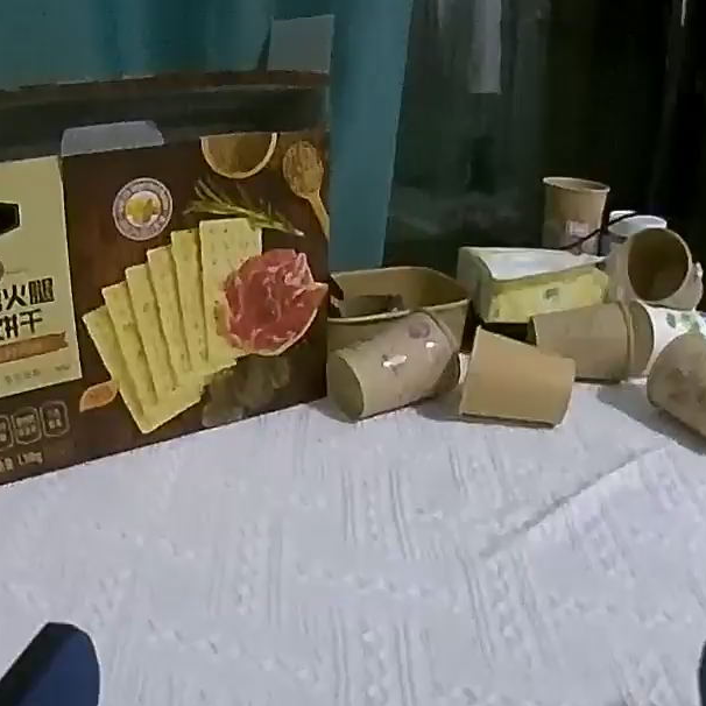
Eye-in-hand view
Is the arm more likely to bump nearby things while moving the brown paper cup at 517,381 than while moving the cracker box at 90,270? no
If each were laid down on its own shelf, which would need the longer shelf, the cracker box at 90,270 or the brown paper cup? the cracker box
